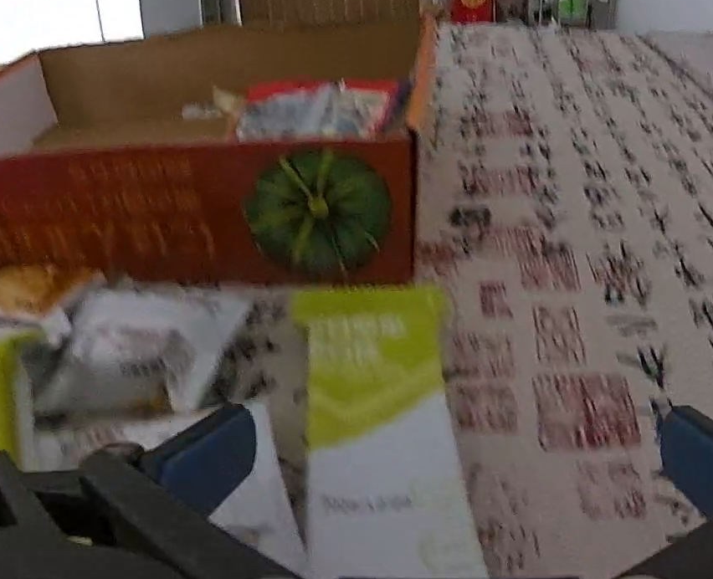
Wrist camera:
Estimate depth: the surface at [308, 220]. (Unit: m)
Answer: 0.246 meters
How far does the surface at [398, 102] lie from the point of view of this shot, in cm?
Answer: 34.8 centimeters
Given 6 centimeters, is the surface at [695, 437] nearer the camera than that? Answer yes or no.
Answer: no
